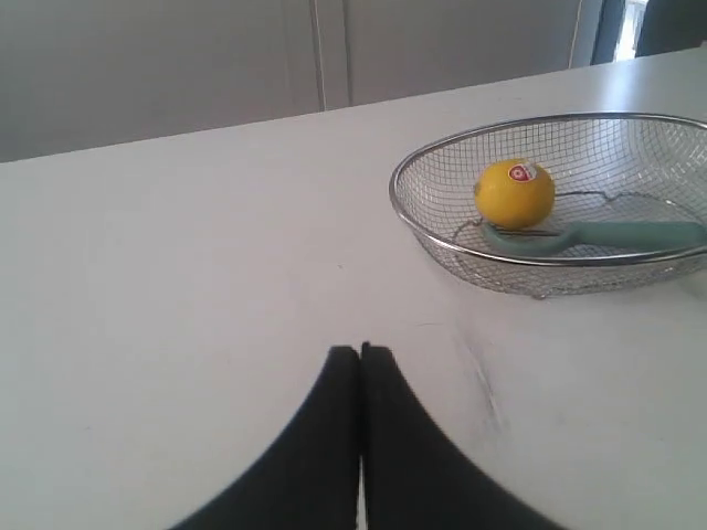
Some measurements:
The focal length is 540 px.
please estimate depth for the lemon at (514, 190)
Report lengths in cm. 42.1 centimeters
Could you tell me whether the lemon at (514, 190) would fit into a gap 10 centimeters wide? yes
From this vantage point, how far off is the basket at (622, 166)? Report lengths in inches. 19.0 inches
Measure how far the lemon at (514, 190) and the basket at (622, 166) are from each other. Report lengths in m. 0.130 meters
